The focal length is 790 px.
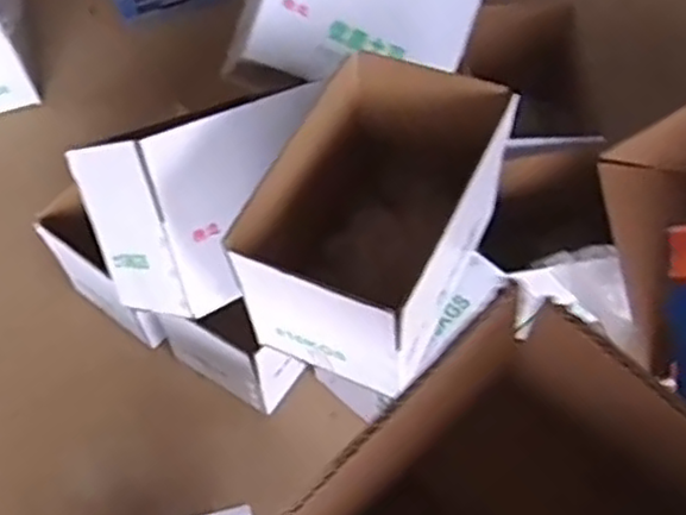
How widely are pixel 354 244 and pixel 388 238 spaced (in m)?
0.06

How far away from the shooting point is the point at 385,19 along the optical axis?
148.1 cm

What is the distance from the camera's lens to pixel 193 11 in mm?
2246

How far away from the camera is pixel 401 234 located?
132.0cm

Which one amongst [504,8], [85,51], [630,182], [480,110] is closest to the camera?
[480,110]

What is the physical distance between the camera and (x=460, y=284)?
1335 mm

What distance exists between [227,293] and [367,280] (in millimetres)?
232

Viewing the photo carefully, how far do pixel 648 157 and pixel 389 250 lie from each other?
0.50m

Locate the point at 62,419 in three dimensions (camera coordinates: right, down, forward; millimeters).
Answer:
(-635, 367, 1730)

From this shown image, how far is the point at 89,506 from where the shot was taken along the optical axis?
1.59m

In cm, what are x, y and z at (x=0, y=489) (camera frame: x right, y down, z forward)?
(-72.8, 49.4, 161.2)

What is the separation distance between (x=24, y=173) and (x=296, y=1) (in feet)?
4.14

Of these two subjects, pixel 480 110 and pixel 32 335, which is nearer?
pixel 480 110

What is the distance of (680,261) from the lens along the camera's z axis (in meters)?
0.46

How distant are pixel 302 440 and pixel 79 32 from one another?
1.43m

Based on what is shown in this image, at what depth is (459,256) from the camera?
128.0cm

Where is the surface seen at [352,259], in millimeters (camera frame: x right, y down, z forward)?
(15, 4, 1283)

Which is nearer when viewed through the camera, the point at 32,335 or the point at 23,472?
the point at 23,472

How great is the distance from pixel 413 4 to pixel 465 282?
0.54m

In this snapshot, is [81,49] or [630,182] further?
[81,49]

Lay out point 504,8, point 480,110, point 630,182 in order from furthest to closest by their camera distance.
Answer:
point 504,8
point 630,182
point 480,110

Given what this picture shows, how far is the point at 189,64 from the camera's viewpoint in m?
2.29

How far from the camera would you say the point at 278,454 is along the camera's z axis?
1618 millimetres
